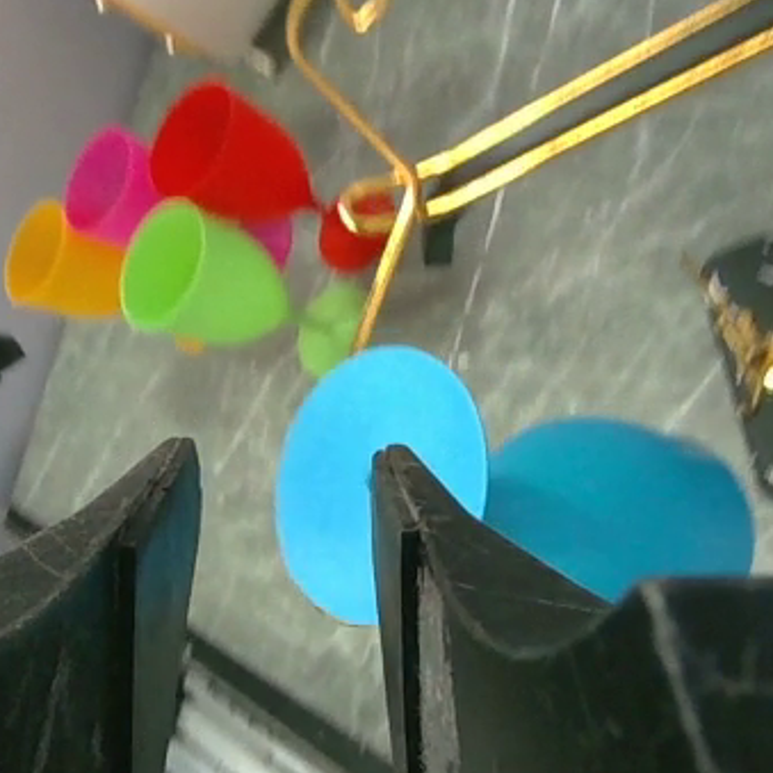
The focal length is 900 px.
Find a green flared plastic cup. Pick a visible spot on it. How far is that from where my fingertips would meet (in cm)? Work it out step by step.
Where the fingertips would meet: pixel (301, 446), depth ≈ 14.9 cm
Green flared plastic cup: pixel (199, 281), depth ≈ 53.8 cm
Ahead = object depth − fingertip depth = 53.8 − 14.9 = 38.9 cm
Right of the fingertips ≈ -6.9 cm
Down from the fingertips ≈ -5.5 cm
Distance = √(ahead² + right² + down²) = √(38.9² + (-6.9)² + (-5.5)²) = 39.9 cm
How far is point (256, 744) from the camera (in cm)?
63.3
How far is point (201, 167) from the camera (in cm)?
62.3
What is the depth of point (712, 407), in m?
0.476
